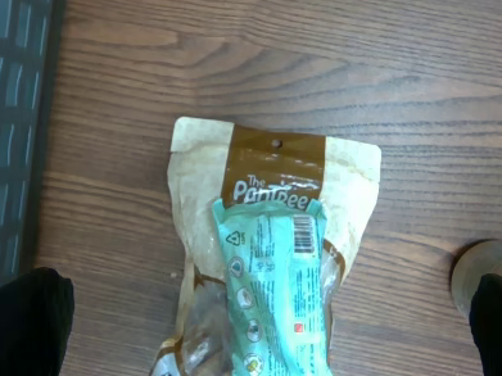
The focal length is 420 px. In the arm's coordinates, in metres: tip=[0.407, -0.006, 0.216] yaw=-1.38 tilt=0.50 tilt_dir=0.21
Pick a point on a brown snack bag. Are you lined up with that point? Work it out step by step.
Brown snack bag: pixel (242, 164)
Spot straight below the gripper: (267, 208)
Offset right in the image ≈ -0.019 m
Offset up in the image ≈ 0.028 m
Image right, in the arm's axes = (cos(yaw), sin(yaw)) = (cos(-1.38), sin(-1.38)) = (0.190, -0.982)
Image up, in the arm's axes = (-sin(yaw), cos(yaw)) = (0.982, 0.190)
Move = offset right × image right + offset up × image up = -0.019 × (0.190, -0.982) + 0.028 × (0.982, 0.190) = (0.024, 0.024) m
New position = tip + move = (0.407, -0.006) + (0.024, 0.024) = (0.431, 0.018) m
Length of the move = √(0.024² + 0.024²) = 0.034 m
Lined up (within 0.02 m)? 0.034 ≥ 0.02, so no
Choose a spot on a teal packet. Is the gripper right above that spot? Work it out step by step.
Teal packet: pixel (270, 232)
Spot straight below the gripper: (267, 208)
Offset right in the image ≈ 0.001 m
Offset up in the image ≈ -0.015 m
Image right, in the arm's axes = (cos(yaw), sin(yaw)) = (cos(-1.38), sin(-1.38)) = (0.190, -0.982)
Image up, in the arm's axes = (-sin(yaw), cos(yaw)) = (0.982, 0.190)
Move = offset right × image right + offset up × image up = 0.001 × (0.190, -0.982) + (-0.015) × (0.982, 0.190) = (-0.015, -0.004) m
New position = tip + move = (0.407, -0.006) + (-0.015, -0.004) = (0.392, -0.010) m
Length of the move = √((-0.015)² + (-0.004)²) = 0.016 m
Lined up (within 0.02 m)? 0.016 < 0.02, so yes
